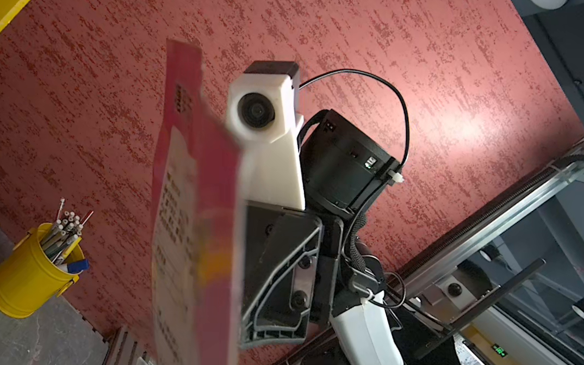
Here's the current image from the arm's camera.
camera to the surface at (405, 287) distance pls
80.6 cm.

is the surface at (546, 70) further away than 130 cm from cam
Return a boolean.
False

If you stretched a string from the surface at (379, 61) straight to the surface at (440, 297), how long would it be?
44.5 cm.

In three-dimensional space, how far apart are the surface at (67, 277) and the surface at (285, 329)?
44.8 cm.

